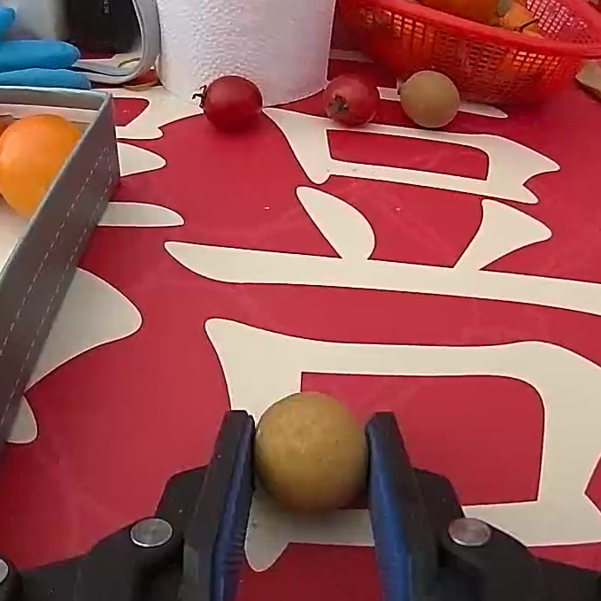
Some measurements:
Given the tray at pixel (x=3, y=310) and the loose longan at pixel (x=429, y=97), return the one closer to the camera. It looks like the tray is nearer.
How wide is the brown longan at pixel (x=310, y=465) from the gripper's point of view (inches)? Around 1 inch across.
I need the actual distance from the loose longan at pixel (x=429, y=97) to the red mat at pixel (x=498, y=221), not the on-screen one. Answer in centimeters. About 6 centimeters, straight-line.
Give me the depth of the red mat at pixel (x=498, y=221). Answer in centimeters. Looks like 19 centimeters.
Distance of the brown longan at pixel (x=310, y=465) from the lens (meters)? About 0.11 meters from the camera.
